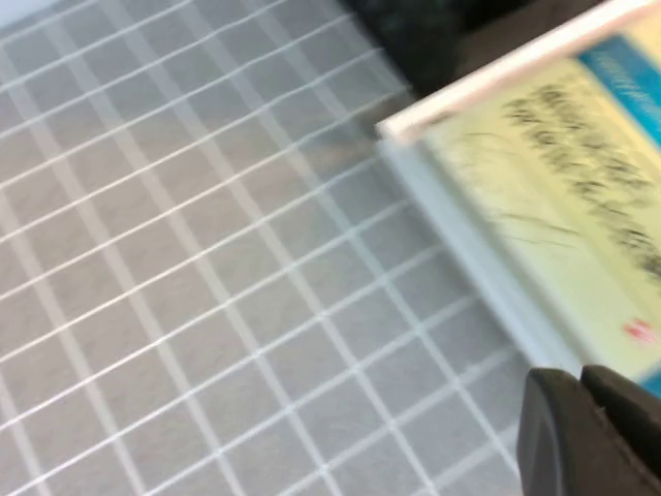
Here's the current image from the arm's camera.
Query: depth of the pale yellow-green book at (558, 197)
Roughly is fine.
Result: 38cm, roughly.
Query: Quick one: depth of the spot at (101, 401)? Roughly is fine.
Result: Roughly 40cm from the viewpoint.
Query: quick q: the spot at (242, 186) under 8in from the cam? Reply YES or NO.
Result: NO
